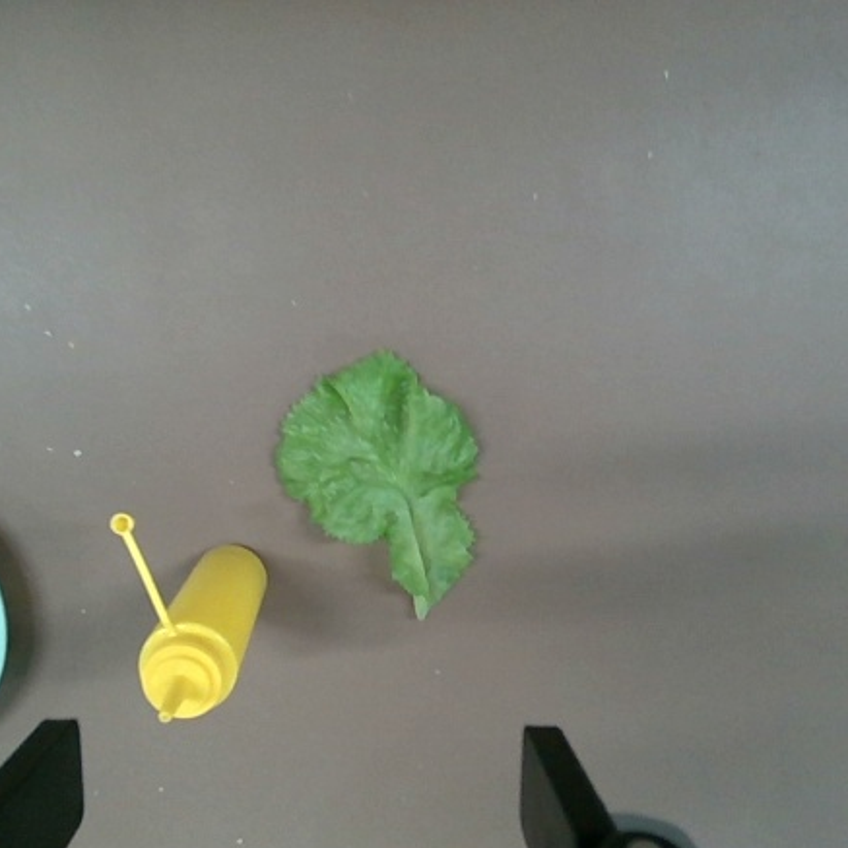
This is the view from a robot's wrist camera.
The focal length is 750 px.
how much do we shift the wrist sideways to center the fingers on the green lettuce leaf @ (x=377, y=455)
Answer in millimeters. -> 26 mm right
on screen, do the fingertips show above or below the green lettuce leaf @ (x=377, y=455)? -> below
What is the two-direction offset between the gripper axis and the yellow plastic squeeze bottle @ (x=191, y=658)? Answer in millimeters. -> 65 mm left and 50 mm down
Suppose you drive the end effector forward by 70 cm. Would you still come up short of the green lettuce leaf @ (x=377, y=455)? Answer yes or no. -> no
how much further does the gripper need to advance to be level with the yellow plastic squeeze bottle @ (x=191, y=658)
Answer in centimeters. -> 18.2 cm
